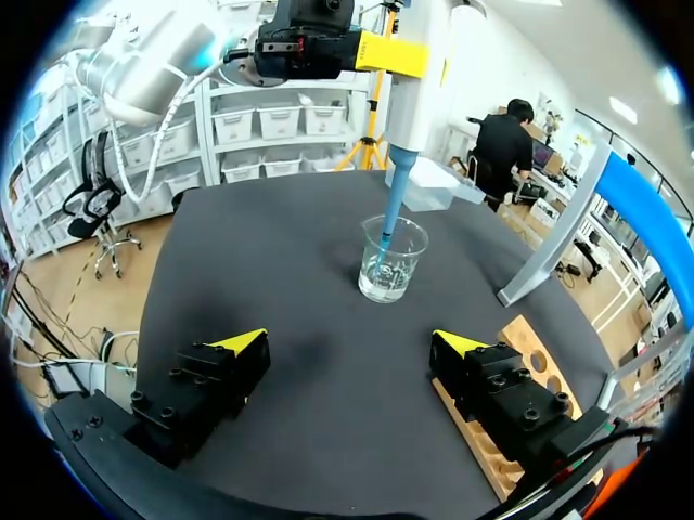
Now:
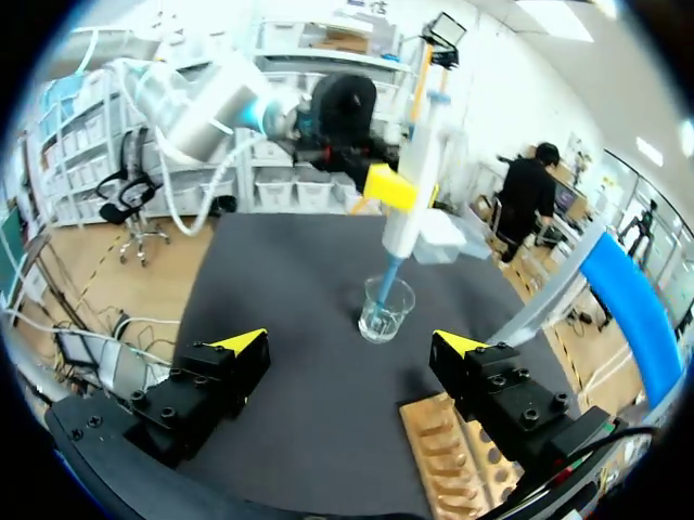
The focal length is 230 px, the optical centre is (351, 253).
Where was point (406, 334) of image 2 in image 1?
[418, 288]
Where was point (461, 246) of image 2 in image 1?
[454, 189]
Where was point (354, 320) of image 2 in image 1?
[352, 280]
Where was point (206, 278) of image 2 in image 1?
[171, 261]
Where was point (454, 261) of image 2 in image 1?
[448, 208]
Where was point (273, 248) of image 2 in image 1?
[245, 215]
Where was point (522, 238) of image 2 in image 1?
[502, 195]
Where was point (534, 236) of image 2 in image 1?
[511, 195]
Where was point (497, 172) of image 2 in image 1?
[468, 133]
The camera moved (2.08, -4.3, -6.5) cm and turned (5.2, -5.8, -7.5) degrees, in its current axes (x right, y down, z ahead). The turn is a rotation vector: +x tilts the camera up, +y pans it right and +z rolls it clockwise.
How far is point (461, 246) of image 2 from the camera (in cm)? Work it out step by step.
Same point in image 1: (454, 189)
Lens distortion: too large to triangulate
Depth ~ 45.9 cm
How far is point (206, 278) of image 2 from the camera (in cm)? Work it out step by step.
Same point in image 1: (171, 261)
Lens distortion: too large to triangulate
Depth ~ 35.1 cm
